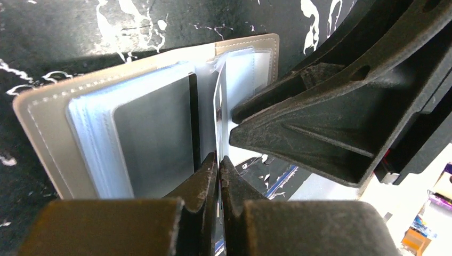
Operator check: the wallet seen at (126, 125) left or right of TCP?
left
